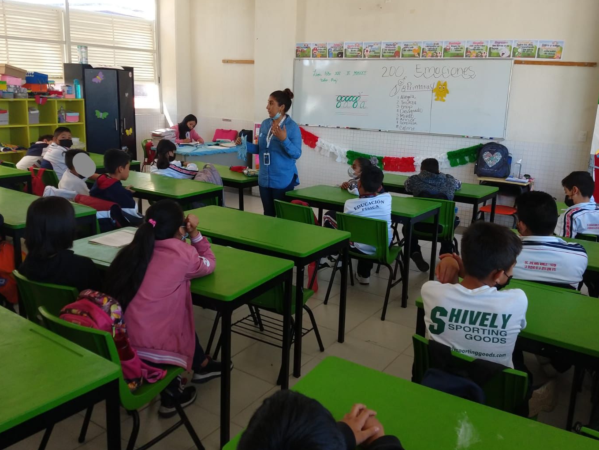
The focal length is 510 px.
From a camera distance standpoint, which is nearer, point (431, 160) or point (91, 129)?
point (431, 160)

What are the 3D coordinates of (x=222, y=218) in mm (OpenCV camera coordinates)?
(-476, -39, 3145)

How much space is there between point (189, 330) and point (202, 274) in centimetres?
24

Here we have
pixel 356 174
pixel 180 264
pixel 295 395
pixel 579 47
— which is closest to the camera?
pixel 295 395

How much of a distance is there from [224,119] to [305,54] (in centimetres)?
179

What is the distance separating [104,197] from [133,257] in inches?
70.5

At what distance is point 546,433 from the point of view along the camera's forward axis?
1.20m

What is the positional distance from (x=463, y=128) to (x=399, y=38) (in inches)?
55.5

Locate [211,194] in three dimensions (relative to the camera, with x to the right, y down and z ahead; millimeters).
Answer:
(-708, -243, 4089)

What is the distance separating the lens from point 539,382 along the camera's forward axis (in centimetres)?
274

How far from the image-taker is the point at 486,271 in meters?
1.79

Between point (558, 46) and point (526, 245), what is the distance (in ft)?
13.1

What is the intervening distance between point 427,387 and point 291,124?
3.15 m

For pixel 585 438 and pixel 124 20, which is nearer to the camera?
pixel 585 438

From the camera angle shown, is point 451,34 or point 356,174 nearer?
point 356,174

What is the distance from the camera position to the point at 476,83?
593 centimetres

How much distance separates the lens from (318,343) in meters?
3.08

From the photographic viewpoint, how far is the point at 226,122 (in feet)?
26.5

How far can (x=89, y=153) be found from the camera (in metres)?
6.38

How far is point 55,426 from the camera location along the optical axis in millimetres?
2281

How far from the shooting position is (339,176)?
23.6 ft

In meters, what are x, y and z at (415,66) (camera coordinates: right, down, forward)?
(1.45, -1.96, 6.28)

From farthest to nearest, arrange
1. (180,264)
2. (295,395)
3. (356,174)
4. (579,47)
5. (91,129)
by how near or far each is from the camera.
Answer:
(91,129)
(579,47)
(356,174)
(180,264)
(295,395)
